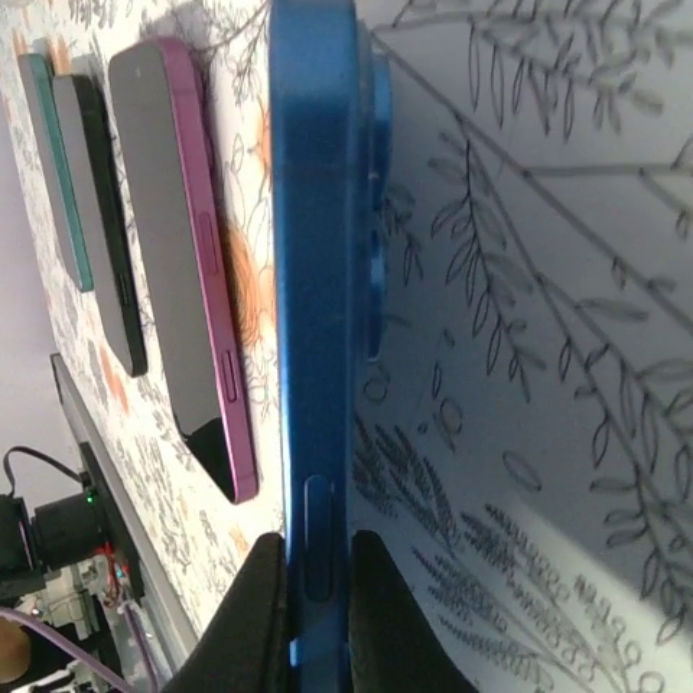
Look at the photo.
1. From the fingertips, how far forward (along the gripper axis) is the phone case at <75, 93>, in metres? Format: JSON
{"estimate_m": 0.211}
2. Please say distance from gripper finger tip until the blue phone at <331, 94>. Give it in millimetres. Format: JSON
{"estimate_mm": 71}
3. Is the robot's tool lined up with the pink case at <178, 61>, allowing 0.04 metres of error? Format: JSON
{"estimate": false}
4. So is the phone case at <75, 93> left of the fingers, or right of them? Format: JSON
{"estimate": "left"}
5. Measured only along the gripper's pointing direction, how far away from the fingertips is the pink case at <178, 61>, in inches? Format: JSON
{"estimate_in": 4.1}
